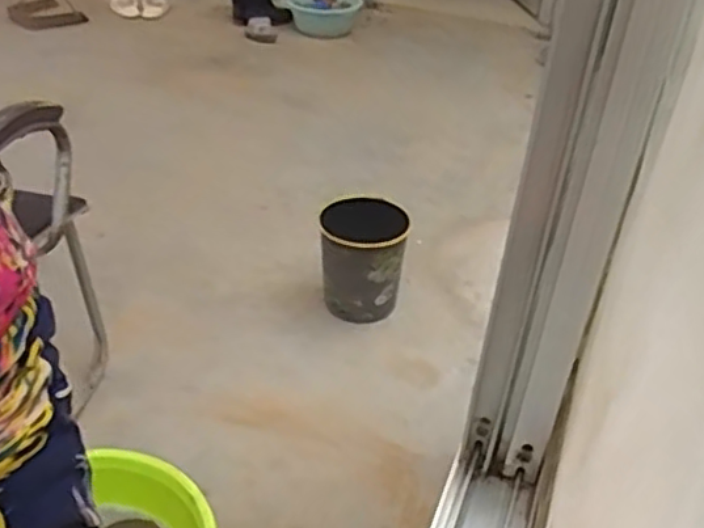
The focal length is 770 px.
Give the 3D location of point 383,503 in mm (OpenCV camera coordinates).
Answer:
(61, 466, 1509)

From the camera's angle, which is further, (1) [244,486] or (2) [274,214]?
(2) [274,214]

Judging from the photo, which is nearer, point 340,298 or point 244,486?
point 244,486

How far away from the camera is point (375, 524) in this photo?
1.472 metres

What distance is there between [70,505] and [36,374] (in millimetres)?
67

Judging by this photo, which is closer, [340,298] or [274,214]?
[340,298]

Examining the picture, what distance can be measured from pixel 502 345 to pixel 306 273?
152.8 centimetres

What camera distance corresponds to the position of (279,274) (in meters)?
2.077

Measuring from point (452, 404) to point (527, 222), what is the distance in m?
1.245

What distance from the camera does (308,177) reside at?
8.266 feet

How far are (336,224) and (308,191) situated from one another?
67.0 cm

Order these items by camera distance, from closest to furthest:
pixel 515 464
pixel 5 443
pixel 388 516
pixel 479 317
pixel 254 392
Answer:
pixel 5 443 < pixel 515 464 < pixel 388 516 < pixel 254 392 < pixel 479 317

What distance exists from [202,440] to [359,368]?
39.9cm

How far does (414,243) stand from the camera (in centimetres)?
216.5

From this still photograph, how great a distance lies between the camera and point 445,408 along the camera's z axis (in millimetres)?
1699

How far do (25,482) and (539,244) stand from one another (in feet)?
1.084

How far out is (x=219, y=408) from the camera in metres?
1.700

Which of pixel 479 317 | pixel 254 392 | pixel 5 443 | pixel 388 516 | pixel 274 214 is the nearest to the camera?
pixel 5 443

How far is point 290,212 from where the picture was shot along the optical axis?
235.9 cm

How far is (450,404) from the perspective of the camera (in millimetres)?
1708

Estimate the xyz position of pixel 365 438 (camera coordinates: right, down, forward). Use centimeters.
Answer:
(2.8, 36.8, 163.7)

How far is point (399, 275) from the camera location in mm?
1942

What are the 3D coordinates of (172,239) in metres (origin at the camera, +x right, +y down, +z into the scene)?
(-0.546, -0.076, 2.357)
